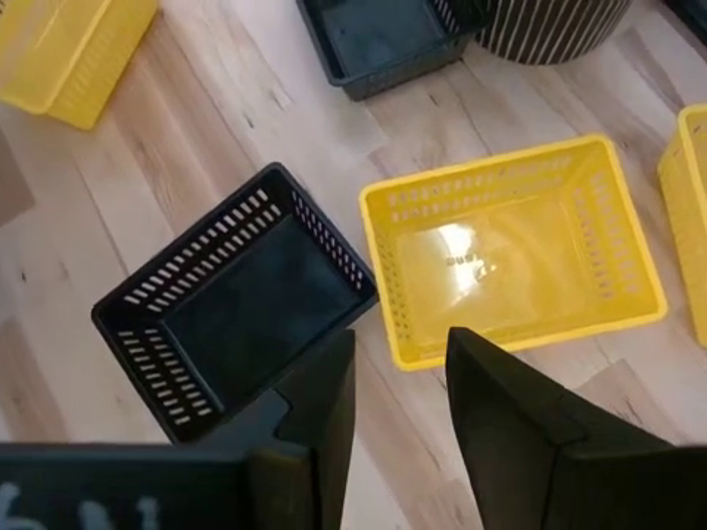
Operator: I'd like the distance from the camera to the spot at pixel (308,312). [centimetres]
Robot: roughly 33.9 centimeters
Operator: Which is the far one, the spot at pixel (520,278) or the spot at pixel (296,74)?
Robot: the spot at pixel (296,74)
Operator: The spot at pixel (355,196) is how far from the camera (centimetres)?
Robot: roughly 35.4 centimeters
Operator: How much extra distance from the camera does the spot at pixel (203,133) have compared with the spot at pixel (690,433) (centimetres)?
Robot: roughly 8.5 centimeters
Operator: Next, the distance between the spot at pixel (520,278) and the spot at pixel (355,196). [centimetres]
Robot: roughly 13.1 centimeters
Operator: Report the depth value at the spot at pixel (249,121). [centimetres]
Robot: roughly 37.7 centimeters
